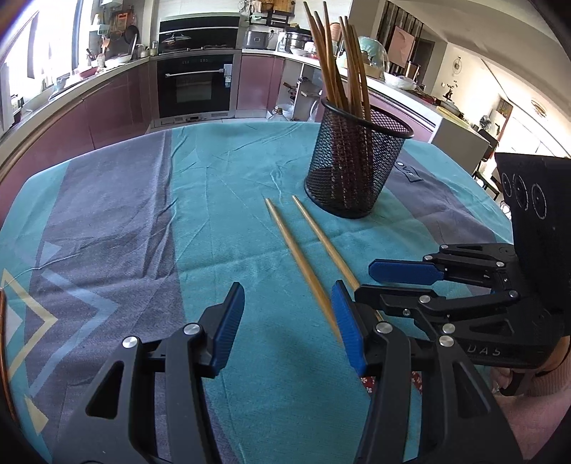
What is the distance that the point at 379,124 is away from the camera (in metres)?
0.191

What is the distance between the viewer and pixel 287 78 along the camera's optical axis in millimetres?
1639

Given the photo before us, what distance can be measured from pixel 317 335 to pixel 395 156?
0.149 m

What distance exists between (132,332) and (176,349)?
0.069 m

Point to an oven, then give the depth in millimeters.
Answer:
[196,86], 1695 millimeters

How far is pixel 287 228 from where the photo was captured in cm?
17.6

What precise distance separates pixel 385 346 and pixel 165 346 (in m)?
0.084

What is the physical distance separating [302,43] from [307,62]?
52.6 centimetres

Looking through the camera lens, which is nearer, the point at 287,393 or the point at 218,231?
the point at 287,393

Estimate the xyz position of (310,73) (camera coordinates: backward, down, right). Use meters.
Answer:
(-1.323, -1.163, 0.179)

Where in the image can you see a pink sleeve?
[542, 403]

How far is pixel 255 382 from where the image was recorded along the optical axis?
0.319 feet

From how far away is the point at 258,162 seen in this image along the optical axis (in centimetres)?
23.7

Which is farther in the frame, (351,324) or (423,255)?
(423,255)

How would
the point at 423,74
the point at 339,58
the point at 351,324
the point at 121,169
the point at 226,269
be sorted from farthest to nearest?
the point at 423,74
the point at 339,58
the point at 121,169
the point at 226,269
the point at 351,324

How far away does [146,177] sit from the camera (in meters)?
0.192

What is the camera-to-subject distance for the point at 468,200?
28.9cm

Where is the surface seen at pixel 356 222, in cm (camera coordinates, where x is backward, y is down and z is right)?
(-19.9, -0.7, 6.6)

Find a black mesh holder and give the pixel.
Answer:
[357, 161]

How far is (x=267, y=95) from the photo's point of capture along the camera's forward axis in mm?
2023
